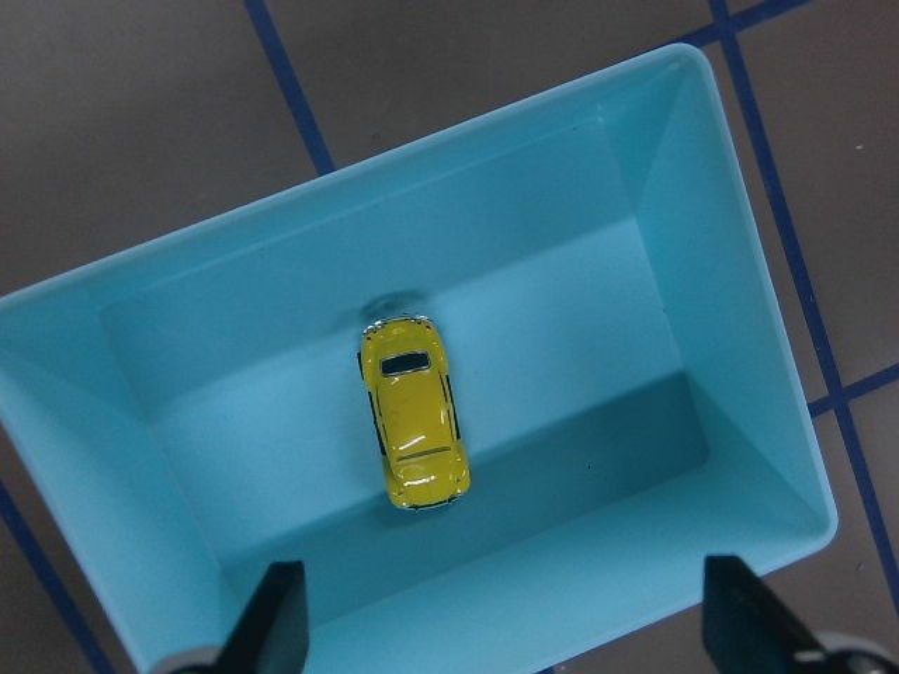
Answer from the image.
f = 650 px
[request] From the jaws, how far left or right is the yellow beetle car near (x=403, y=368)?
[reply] Maybe 4 centimeters left.
